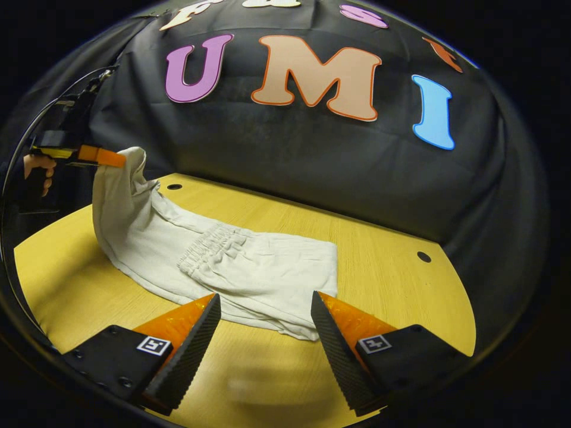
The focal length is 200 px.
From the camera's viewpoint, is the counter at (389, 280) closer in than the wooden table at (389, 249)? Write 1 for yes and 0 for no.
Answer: 1
